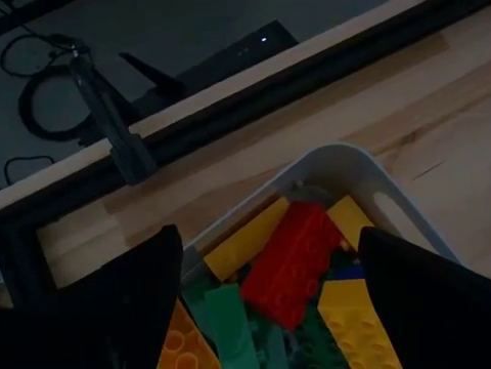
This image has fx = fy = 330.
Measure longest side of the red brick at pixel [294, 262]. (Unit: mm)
Around 65 millimetres long.
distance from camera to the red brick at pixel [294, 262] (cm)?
I'd estimate 17 centimetres.
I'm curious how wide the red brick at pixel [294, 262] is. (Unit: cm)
Probably around 3 centimetres.
